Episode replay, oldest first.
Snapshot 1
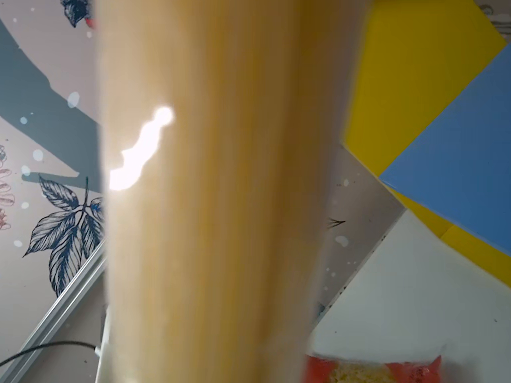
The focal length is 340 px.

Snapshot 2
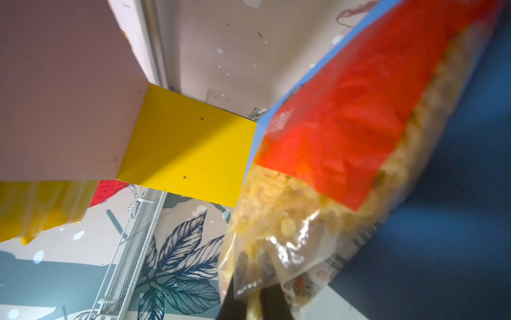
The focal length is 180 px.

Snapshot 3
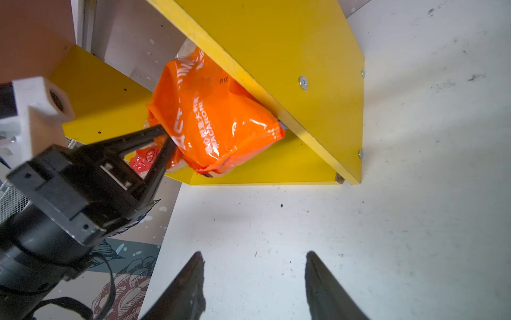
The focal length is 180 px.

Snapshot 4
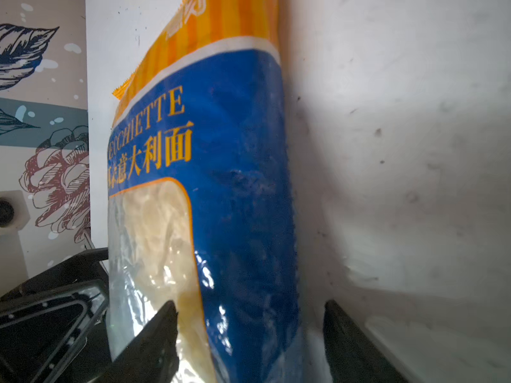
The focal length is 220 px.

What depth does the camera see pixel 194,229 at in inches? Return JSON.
{"result_in": 3.3}
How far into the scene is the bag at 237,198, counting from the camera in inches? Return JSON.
{"result_in": 3.2}
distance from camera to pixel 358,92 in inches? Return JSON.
{"result_in": 3.3}
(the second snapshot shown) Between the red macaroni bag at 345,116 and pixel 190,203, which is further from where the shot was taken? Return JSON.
{"result": "pixel 190,203"}
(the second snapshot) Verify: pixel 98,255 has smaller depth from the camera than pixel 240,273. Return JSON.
{"result": false}
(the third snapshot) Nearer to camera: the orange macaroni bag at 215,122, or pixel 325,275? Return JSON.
{"result": "pixel 325,275"}
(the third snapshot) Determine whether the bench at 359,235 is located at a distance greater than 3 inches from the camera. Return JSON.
{"result": true}
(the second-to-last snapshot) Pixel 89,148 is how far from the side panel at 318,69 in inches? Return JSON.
{"result_in": 8.3}
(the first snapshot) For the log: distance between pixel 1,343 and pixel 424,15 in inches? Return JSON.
{"result_in": 30.3}
